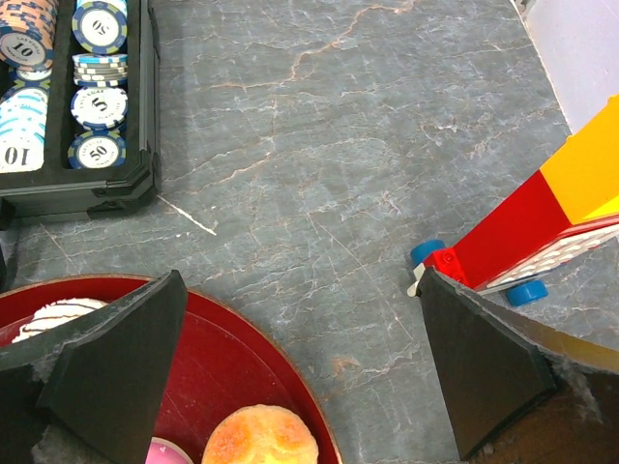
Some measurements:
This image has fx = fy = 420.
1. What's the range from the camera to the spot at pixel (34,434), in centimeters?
The camera is 6.7 cm from the spot at pixel (34,434).
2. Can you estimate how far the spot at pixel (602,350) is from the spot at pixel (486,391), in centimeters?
Roughly 2.6 cm.
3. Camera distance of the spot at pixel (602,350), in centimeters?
It's about 8.1 cm away.
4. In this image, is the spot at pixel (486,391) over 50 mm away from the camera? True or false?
true
